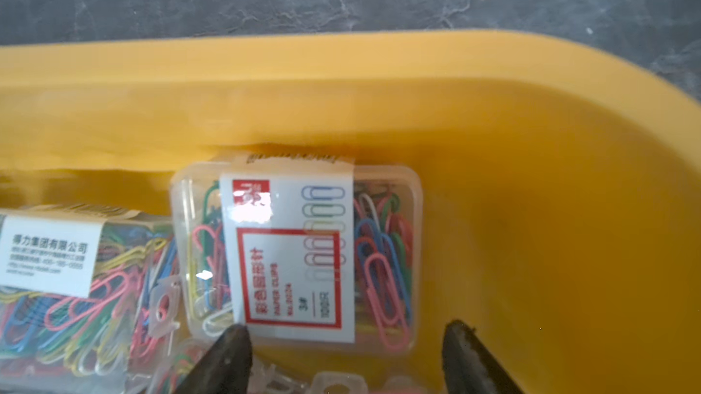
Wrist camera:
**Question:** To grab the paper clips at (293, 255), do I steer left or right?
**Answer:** left

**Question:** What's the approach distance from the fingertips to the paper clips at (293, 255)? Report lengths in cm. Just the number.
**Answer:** 1.1

